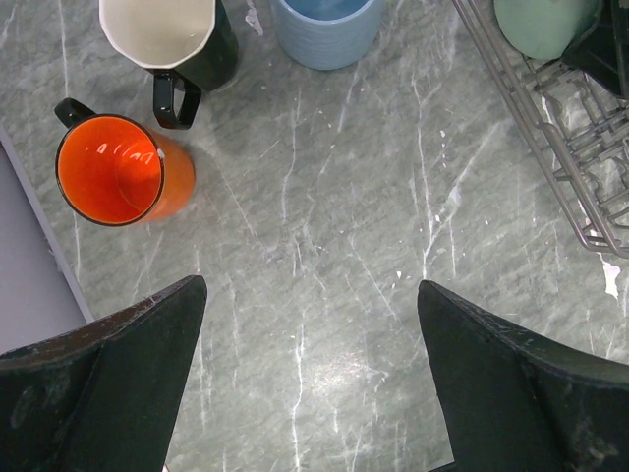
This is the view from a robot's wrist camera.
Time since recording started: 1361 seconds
Compare the depth of pixel (510, 352) and pixel (217, 89); which is closer to the camera? Answer: pixel (510, 352)
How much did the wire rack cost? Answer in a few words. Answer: Can't tell from the photo.
What's the range from the camera to pixel (460, 68) (cm)? Digits only. Answer: 36.9
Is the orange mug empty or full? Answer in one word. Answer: Empty
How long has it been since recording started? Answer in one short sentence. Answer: It has been 1361 seconds since recording started.
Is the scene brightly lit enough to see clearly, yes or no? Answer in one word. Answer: Yes
camera to the pale green cup at (546, 25) distance pls
Answer in cm. Digits only. Answer: 33.0
